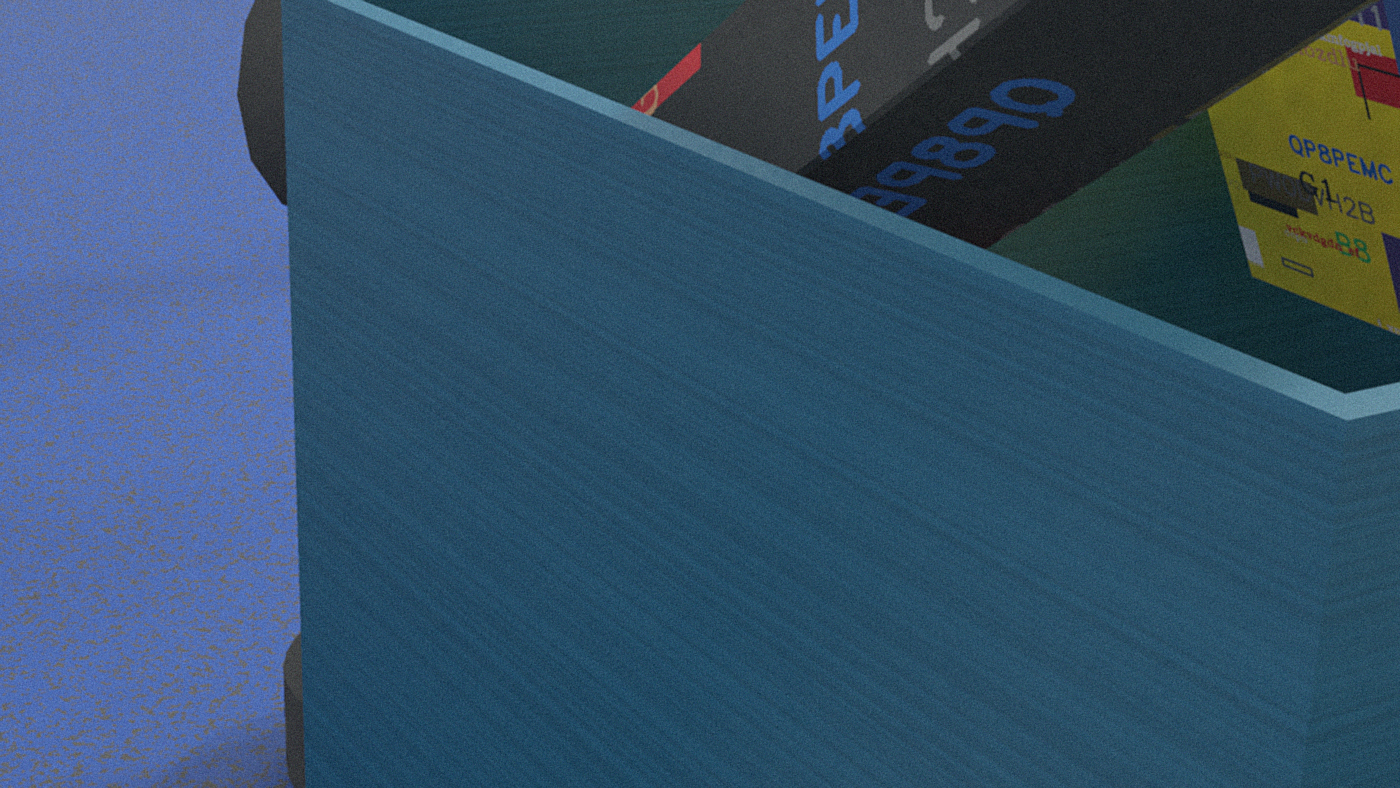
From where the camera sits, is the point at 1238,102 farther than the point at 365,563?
Yes

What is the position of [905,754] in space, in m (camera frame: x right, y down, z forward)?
(0.025, 0.045, 0.291)

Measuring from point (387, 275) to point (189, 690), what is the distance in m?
0.270

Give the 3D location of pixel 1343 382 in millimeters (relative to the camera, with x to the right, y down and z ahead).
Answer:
(166, -3, 606)

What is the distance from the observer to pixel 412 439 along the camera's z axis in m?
0.407

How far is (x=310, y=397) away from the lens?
44.5 centimetres

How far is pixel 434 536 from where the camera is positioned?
1.329 feet

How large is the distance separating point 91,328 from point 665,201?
65.8 cm

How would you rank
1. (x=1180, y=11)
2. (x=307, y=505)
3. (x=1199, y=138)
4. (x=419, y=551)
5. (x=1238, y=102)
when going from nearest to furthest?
(x=1180, y=11), (x=419, y=551), (x=307, y=505), (x=1238, y=102), (x=1199, y=138)

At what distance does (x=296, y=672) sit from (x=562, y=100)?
0.897ft

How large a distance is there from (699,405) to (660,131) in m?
0.038

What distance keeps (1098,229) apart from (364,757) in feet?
0.697

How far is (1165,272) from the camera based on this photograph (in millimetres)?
560

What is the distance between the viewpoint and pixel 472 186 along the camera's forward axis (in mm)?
371

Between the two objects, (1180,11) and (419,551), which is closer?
(1180,11)

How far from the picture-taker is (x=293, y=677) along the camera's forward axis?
22.73 inches

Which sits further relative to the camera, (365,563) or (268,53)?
(268,53)

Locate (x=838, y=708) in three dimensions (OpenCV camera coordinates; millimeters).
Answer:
(18, 41, 302)

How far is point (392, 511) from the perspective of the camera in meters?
0.419

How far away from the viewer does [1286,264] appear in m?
0.531

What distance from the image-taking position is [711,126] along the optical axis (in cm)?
38.8

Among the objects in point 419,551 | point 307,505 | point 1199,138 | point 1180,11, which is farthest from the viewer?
point 1199,138

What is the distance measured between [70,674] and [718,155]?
396 millimetres
